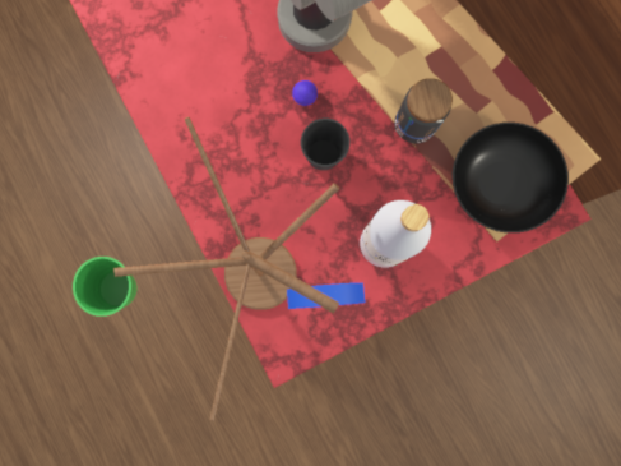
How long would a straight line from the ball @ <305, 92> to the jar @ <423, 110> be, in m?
0.200
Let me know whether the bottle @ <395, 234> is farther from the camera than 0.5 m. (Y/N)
Y
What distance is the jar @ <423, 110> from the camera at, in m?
1.055
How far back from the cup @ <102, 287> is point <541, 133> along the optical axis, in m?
0.166
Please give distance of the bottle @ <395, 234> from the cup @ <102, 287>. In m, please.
0.396
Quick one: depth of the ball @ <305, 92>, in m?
1.156
